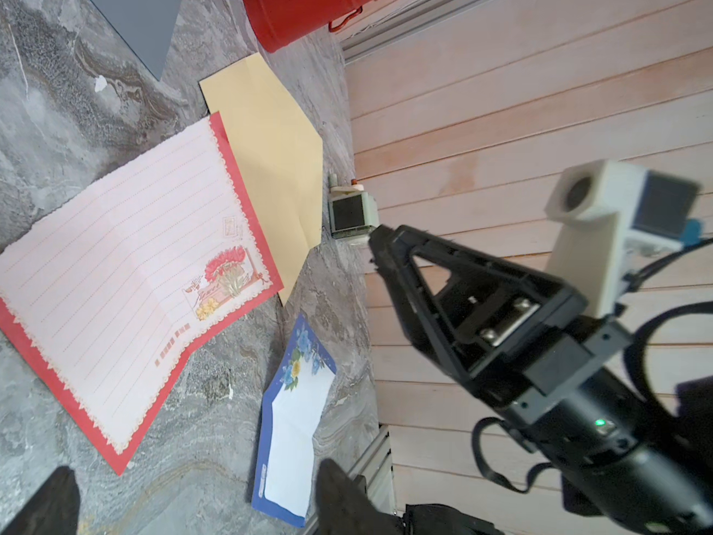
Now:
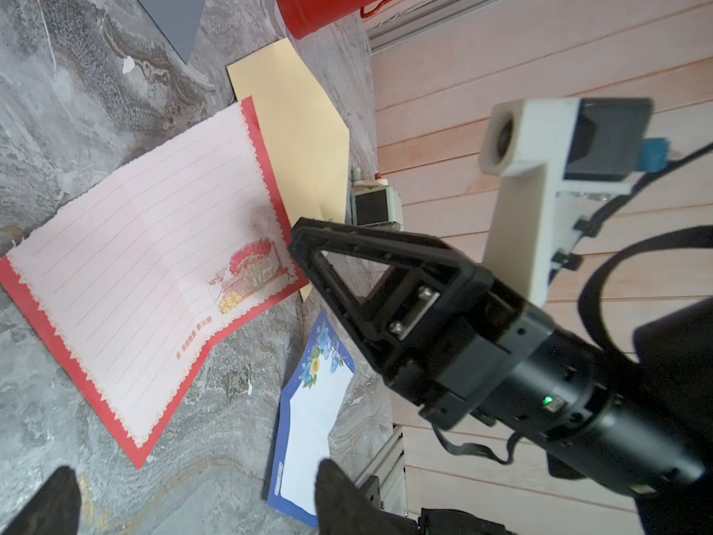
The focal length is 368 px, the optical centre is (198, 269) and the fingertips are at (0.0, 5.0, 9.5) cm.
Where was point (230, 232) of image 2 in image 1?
[204, 240]
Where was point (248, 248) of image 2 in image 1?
[223, 256]
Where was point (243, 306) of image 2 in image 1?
[220, 312]
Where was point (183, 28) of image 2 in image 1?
[154, 47]
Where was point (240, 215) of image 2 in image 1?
[213, 224]
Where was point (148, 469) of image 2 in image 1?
[129, 475]
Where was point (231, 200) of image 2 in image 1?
[204, 210]
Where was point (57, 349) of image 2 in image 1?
[34, 360]
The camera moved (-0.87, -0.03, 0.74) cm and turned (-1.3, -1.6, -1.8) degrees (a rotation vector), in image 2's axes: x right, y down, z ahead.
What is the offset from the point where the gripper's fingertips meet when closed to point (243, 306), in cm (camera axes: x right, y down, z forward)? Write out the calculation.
Match in image 1: (220, 312)
Lens distortion: small
With the camera's turn undone = (220, 312) rotated by (1.3, 1.6, 1.8) degrees = (229, 304)
Shift in x = 229 − 243 = -14 px
Pixels from centre = 229 − 198 = 31 px
Depth = (focal length × move right − pixels from centre × move ahead) / shift = (368 × (-0.87) − 31 × 0.74) / (-14) = (-320.16 − 22.94) / (-14) = -343.1 / (-14) = 24.5 cm
Right of the camera ≈ 3.0 cm
Down from the camera ≈ 2.3 cm
From the fingertips = (right, down, depth) − fingertips = (3.0, 2.3, 24.5) − (0.0, 5.0, 9.5) = (3.0, -2.7, 15.0) cm
Would closing now pinch that exact spot? no
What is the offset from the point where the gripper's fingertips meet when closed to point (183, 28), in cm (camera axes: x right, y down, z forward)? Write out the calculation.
Match in image 1: (154, 47)
Lens distortion: small
With the camera's turn undone = (154, 47) rotated by (1.3, 1.6, 1.8) degrees = (171, 35)
Shift in x = 171 − 183 = -12 px
Pixels from centre = 171 − 198 = -27 px
Depth = (focal length × move right − pixels from centre × move ahead) / shift = (368 × (-0.87) − (-27) × 0.74) / (-12) = (-320.16 − (-19.98)) / (-12) = -300.18 / (-12) = 25.0 cm
Right of the camera ≈ -1.0 cm
Down from the camera ≈ -15.4 cm
From the fingertips = (right, down, depth) − fingertips = (-1.0, -15.4, 25.0) − (0.0, 5.0, 9.5) = (-1.0, -20.4, 15.5) cm
Would closing now pinch that exact spot? no
